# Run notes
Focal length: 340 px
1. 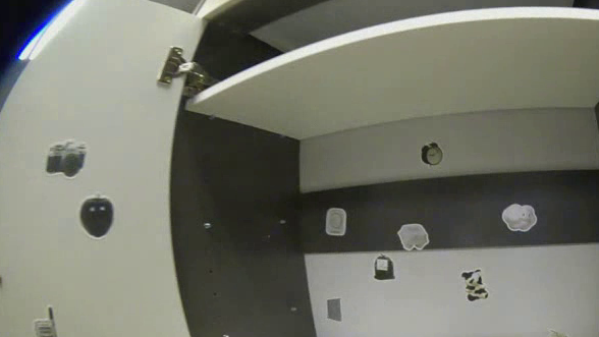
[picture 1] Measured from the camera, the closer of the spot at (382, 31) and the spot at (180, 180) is the spot at (382, 31).
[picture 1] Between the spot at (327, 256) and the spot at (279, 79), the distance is 345 mm.
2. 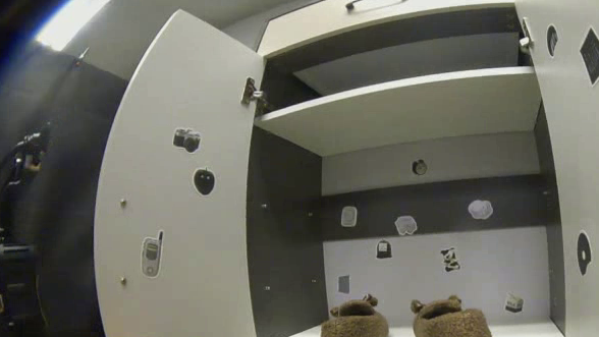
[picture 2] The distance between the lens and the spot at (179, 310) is 378 mm.
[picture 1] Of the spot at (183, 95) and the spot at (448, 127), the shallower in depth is the spot at (183, 95).
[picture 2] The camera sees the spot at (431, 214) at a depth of 637 mm.
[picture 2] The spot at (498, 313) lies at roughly 493 mm from the camera.
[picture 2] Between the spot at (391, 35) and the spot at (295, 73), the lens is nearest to the spot at (391, 35).
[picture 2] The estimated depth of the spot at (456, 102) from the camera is 500 mm.
